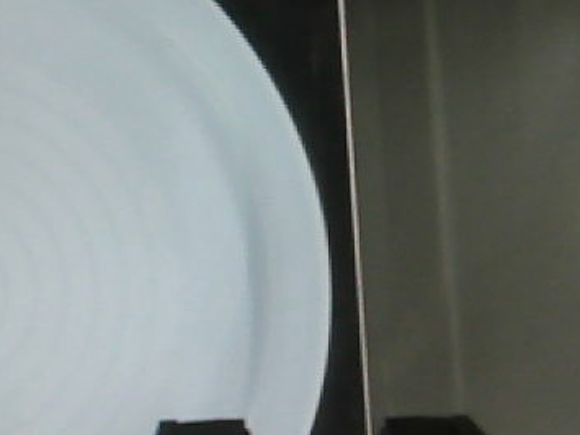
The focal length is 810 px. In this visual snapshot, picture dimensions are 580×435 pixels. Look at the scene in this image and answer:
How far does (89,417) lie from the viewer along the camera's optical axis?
174mm

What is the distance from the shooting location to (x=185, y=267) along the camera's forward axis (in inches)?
6.77

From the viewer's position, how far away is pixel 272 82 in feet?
0.55

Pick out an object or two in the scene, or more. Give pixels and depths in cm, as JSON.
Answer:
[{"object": "plate", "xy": [8, 285], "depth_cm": 17.6}]

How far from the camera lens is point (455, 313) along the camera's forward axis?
93.0 centimetres

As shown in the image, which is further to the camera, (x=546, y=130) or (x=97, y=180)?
(x=546, y=130)

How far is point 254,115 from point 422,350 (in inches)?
31.64

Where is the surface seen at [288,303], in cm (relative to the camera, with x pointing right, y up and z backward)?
(0.0, -1.7, -16.1)

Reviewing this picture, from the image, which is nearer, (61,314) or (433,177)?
(61,314)

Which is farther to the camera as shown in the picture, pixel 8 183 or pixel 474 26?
pixel 474 26

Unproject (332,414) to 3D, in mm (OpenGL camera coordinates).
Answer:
(9, -43, -175)

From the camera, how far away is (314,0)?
17.6 centimetres

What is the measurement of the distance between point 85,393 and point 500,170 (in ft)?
2.68

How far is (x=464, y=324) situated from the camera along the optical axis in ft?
3.05

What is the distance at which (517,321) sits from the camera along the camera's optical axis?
92.2 centimetres

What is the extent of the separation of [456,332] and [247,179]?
80.2 cm

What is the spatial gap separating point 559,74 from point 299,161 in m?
0.84

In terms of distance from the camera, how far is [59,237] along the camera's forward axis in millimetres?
176
